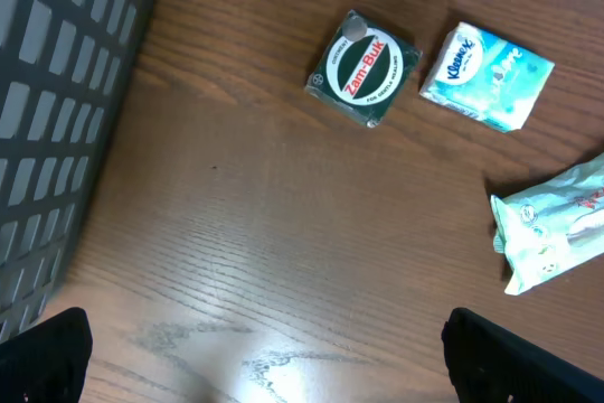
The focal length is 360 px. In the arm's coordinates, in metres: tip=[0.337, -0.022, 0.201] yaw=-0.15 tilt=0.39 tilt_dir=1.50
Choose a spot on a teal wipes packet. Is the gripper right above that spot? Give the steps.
Teal wipes packet: pixel (488, 76)
Going straight down, the gripper lands at: (271, 227)
Gap right in the picture ≈ 0.155 m
Gap up in the picture ≈ 0.114 m
Picture right, in the arm's axes = (cos(yaw), sin(yaw)) = (cos(-0.15), sin(-0.15)) = (0.989, -0.149)
Picture up, in the arm's axes = (-sin(yaw), cos(yaw)) = (0.149, 0.989)
Move = gap right × picture right + gap up × picture up = 0.155 × (0.989, -0.149) + 0.114 × (0.149, 0.989) = (0.170, 0.090) m
Target = tip + move = (0.337, -0.022) + (0.170, 0.090) = (0.507, 0.068) m
Distance to move = √(0.170² + 0.090²) = 0.192 m
Lined up (within 0.02 m)? 0.192 ≥ 0.02, so no
